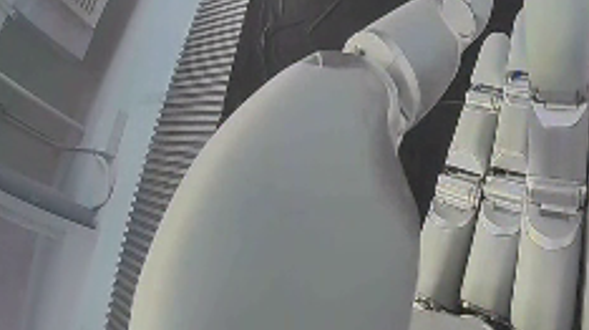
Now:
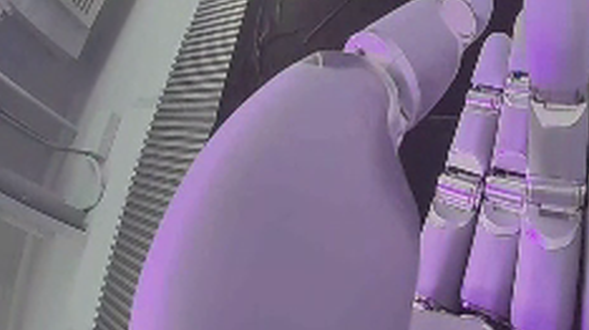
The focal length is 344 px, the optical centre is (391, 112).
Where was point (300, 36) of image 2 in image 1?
[304, 26]
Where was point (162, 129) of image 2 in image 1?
[169, 125]
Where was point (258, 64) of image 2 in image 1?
[263, 55]
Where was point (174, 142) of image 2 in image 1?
[182, 136]
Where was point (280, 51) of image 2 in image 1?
[285, 41]
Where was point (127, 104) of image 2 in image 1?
[133, 102]
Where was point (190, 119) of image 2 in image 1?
[196, 113]
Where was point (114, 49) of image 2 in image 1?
[119, 47]
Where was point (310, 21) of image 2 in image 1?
[314, 10]
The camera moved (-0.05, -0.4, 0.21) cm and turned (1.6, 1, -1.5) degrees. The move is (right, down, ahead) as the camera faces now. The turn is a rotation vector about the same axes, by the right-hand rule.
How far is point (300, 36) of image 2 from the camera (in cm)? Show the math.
Match in image 1: (304, 26)
Lens distortion: too large to triangulate
Depth ≈ 120.4 cm
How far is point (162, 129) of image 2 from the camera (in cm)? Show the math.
Match in image 1: (169, 125)
Lens distortion: too large to triangulate
Depth ≈ 144.5 cm
